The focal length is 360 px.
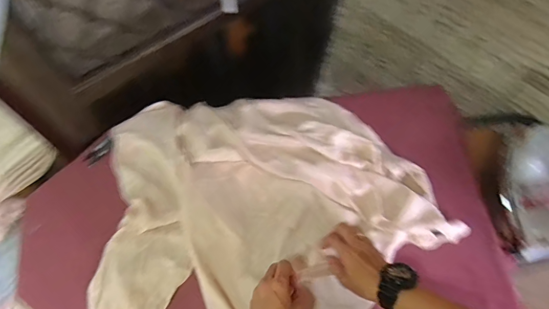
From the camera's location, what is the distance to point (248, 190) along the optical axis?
660 mm

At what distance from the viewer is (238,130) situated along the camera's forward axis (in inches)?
27.24

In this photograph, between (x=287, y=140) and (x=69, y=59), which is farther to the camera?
(x=287, y=140)

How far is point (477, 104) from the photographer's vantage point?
0.839m

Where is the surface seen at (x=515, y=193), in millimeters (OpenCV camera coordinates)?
(436, 73, 669)

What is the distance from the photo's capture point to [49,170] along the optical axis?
1055mm

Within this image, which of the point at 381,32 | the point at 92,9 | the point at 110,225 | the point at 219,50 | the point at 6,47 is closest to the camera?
the point at 6,47

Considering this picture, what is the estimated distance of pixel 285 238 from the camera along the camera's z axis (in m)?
0.642

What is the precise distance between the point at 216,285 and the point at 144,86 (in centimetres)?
44.3

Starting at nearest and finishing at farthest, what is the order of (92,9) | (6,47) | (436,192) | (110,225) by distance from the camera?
(6,47) < (92,9) < (436,192) < (110,225)

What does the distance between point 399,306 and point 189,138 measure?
0.455m

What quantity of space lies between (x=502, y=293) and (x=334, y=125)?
16.10 inches

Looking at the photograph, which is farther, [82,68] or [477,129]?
[477,129]

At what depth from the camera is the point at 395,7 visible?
84.2 centimetres

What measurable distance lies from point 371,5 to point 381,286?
2.173 feet

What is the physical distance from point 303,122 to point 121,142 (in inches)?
13.75

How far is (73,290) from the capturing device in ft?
2.046

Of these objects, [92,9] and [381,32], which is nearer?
[92,9]

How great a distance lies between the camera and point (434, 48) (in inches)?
32.84

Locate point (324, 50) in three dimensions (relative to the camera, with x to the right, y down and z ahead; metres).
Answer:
(0.146, -0.303, 1.096)

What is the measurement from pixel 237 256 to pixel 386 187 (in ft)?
0.951

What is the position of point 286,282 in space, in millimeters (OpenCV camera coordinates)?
(17, 184, 508)

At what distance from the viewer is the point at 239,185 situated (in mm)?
660
